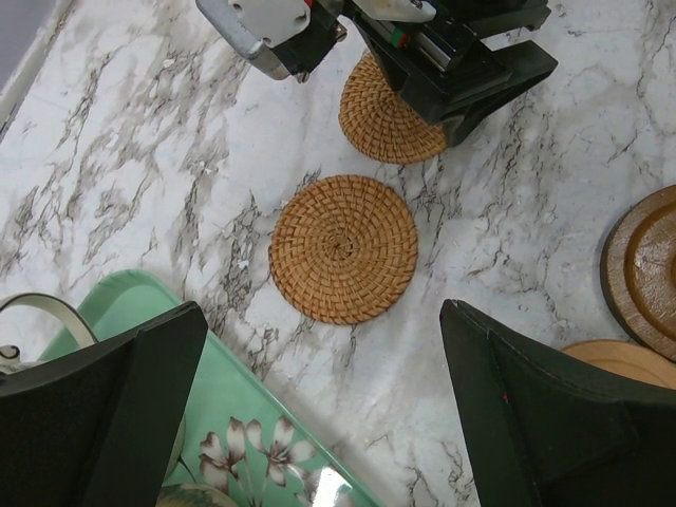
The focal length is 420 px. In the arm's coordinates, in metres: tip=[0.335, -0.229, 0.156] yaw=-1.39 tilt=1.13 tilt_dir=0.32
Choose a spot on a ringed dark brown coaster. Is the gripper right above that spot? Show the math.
Ringed dark brown coaster: pixel (639, 250)
Spot straight below the gripper: (386, 331)
Gap right in the image ~ 0.153 m
Gap up in the image ~ 0.042 m
Image right, in the arm's axes = (cos(yaw), sin(yaw)) = (cos(-1.39), sin(-1.39)) = (0.180, -0.984)
Image up, in the arm's axes = (-sin(yaw), cos(yaw)) = (0.984, 0.180)
Move = gap right * image right + gap up * image up = 0.153 * (0.180, -0.984) + 0.042 * (0.984, 0.180) = (0.069, -0.143) m
Goal = tip + move = (0.335, -0.229) + (0.069, -0.143) = (0.404, -0.372) m
Length of the move = sqrt(0.069**2 + (-0.143)**2) = 0.159 m
Lined up (within 0.02 m)? 0.159 >= 0.02, so no
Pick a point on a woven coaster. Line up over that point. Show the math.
Woven coaster: pixel (343, 248)
Spot straight below the gripper: (386, 331)
Gap right in the image ~ -0.027 m
Gap up in the image ~ 0.057 m
Image right, in the arm's axes = (cos(yaw), sin(yaw)) = (cos(-1.39), sin(-1.39)) = (0.180, -0.984)
Image up, in the arm's axes = (-sin(yaw), cos(yaw)) = (0.984, 0.180)
Move = gap right * image right + gap up * image up = -0.027 * (0.180, -0.984) + 0.057 * (0.984, 0.180) = (0.051, 0.037) m
Goal = tip + move = (0.335, -0.229) + (0.051, 0.037) = (0.386, -0.192) m
Length of the move = sqrt(0.051**2 + 0.037**2) = 0.063 m
Lined up to begin with (within 0.02 m)? 0.063 >= 0.02, so no
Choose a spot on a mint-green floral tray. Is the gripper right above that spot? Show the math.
Mint-green floral tray: pixel (247, 449)
Spot straight below the gripper: (386, 331)
Gap right in the image ~ -0.099 m
Gap up in the image ~ -0.080 m
Image right, in the arm's axes = (cos(yaw), sin(yaw)) = (cos(-1.39), sin(-1.39)) = (0.180, -0.984)
Image up, in the arm's axes = (-sin(yaw), cos(yaw)) = (0.984, 0.180)
Move = gap right * image right + gap up * image up = -0.099 * (0.180, -0.984) + (-0.080) * (0.984, 0.180) = (-0.097, 0.083) m
Goal = tip + move = (0.335, -0.229) + (-0.097, 0.083) = (0.238, -0.146) m
Length of the move = sqrt((-0.097)**2 + 0.083**2) = 0.128 m
Lined up (within 0.02 m)? 0.128 >= 0.02, so no
